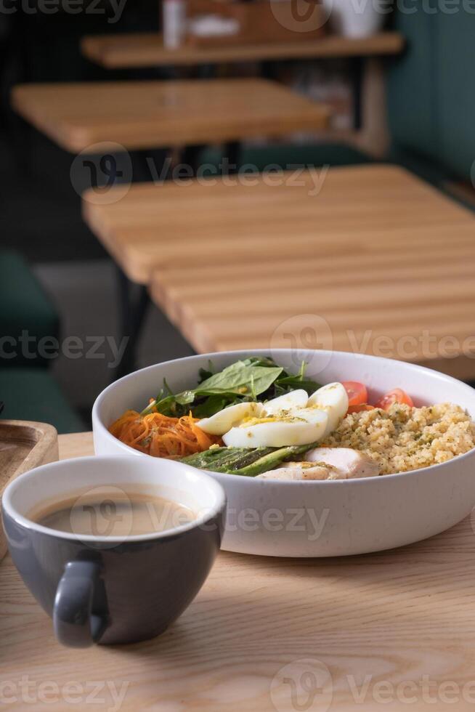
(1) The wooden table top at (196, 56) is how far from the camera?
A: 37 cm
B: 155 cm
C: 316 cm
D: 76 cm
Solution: C
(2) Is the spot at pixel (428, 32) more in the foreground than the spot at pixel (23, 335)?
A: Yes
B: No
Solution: B
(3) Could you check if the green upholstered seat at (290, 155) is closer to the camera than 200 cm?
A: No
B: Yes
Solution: A
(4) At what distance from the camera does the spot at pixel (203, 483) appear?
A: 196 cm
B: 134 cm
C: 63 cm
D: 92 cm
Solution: B
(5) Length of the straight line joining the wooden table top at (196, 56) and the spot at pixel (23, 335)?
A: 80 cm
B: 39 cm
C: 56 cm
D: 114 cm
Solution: D
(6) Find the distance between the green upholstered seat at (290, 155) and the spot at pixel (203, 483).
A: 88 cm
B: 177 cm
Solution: B
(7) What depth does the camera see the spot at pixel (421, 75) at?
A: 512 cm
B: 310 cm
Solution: B
